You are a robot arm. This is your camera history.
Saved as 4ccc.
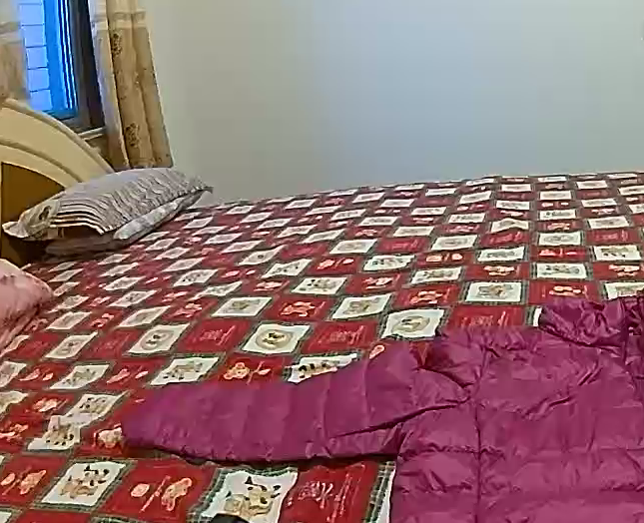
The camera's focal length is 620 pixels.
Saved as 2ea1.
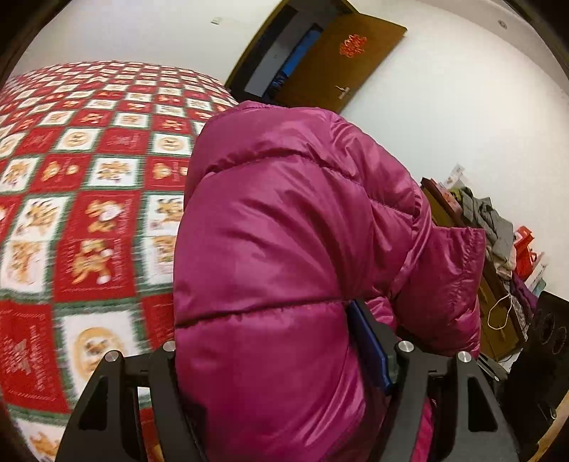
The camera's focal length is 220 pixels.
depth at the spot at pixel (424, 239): 11.3 centimeters.
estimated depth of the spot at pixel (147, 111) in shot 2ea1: 36.5 centimeters.
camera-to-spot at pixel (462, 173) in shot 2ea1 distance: 107.5 centimeters.
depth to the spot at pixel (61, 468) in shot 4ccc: 60.2 centimeters.
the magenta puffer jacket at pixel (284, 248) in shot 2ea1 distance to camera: 7.5 centimeters.
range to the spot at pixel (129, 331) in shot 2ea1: 14.2 centimeters.
